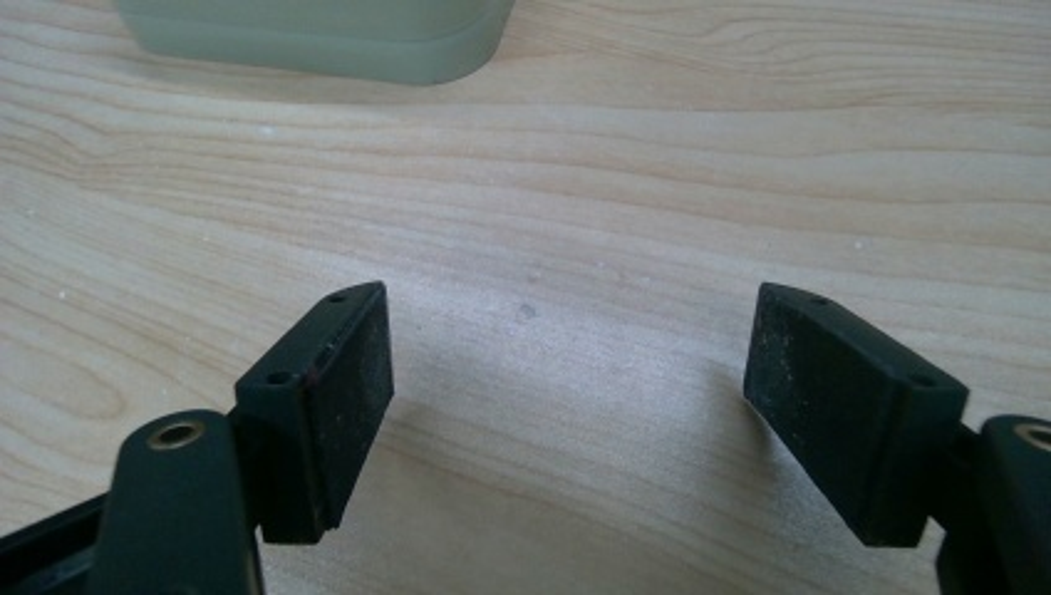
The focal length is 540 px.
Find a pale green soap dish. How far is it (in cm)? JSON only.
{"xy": [417, 43], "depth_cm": 14.3}
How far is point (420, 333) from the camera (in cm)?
11.8
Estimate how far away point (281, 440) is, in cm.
6.3
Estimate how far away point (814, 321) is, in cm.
7.6
